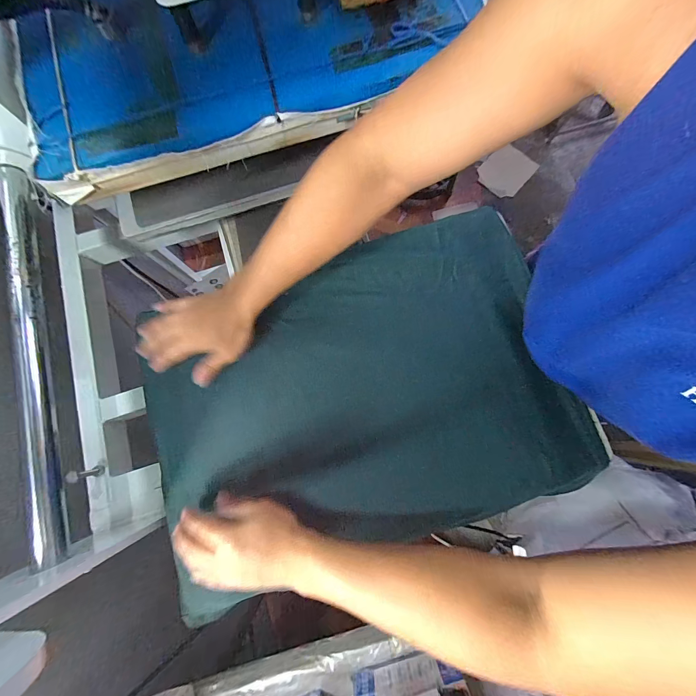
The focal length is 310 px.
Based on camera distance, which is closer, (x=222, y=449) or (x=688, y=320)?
(x=688, y=320)

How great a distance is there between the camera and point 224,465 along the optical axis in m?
0.412

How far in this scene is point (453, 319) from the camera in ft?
1.443

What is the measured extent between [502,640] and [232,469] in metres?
0.327

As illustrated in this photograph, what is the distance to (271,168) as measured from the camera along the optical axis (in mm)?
500

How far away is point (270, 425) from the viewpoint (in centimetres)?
42.0

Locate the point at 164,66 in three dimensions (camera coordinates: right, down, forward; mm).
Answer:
(-226, -347, 377)

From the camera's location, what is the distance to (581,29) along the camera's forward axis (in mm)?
161

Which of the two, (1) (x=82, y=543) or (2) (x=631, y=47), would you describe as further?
(1) (x=82, y=543)

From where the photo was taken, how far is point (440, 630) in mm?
247

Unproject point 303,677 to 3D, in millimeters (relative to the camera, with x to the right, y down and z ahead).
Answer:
(-68, 507, 471)

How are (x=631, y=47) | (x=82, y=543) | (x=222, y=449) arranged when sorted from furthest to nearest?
(x=82, y=543)
(x=222, y=449)
(x=631, y=47)

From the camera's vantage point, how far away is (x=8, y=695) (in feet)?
0.417

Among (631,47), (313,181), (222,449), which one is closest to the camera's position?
(631,47)

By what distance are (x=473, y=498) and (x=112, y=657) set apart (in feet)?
2.264

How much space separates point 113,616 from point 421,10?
1.127 m

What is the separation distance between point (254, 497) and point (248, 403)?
0.121 meters

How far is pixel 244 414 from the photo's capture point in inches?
16.84

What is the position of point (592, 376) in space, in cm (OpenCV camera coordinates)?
(24.8, 2.9, 31.2)

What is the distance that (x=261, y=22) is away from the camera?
14.41 inches

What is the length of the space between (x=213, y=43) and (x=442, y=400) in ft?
1.753

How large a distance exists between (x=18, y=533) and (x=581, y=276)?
32.55 inches

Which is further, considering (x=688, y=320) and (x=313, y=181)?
(x=313, y=181)
